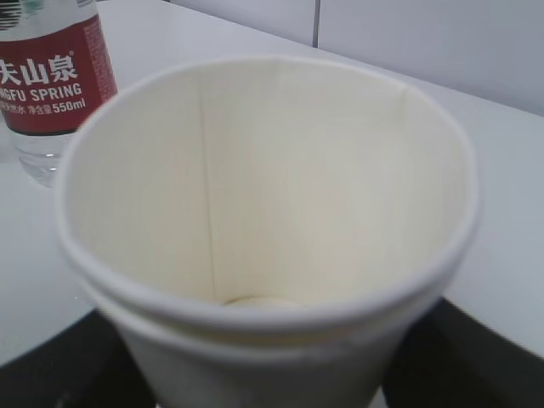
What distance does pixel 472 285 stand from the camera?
0.603ft

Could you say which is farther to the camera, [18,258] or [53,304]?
[18,258]

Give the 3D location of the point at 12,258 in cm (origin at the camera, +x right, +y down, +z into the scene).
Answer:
(-12.7, 3.4, 20.4)

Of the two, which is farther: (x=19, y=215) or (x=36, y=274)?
(x=19, y=215)

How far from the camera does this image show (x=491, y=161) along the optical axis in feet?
0.87

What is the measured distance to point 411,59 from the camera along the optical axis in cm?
39.0

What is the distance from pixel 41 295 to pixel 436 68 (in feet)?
1.15

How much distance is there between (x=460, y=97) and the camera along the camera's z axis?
0.35 metres

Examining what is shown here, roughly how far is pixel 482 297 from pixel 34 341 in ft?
0.60

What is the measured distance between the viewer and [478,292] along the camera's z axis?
18.0 cm

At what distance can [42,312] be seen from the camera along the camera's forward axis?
0.581ft

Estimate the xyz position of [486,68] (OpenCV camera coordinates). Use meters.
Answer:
(0.174, -0.098, 0.344)

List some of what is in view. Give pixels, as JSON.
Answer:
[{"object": "cup", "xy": [272, 212]}]

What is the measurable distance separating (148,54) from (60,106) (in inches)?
10.50

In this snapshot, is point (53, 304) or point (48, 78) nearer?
point (53, 304)

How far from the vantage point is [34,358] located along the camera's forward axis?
6.9 centimetres

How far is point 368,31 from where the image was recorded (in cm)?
41.2

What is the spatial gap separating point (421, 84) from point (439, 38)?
0.04 metres
